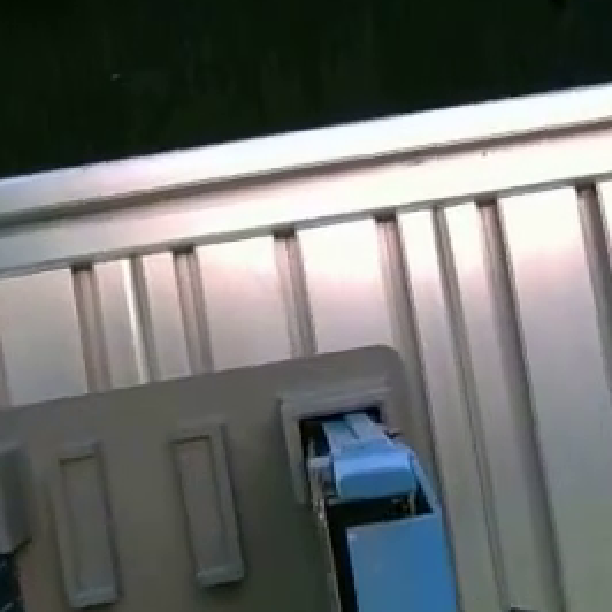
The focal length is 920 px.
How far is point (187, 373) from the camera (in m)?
0.348
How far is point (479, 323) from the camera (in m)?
0.354
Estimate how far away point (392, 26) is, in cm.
116.5
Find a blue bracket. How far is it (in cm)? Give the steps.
Pixel: (401, 564)
Edge pixels: (346, 539), (443, 517)
Apparent size = √((443 − 346)² + (539 − 517)²) = 99 px
Actual size ≈ 2.1 cm
Depth = focal length × actual size ÷ apparent size = 920 × 2.1 ÷ 99 = 19.5 cm
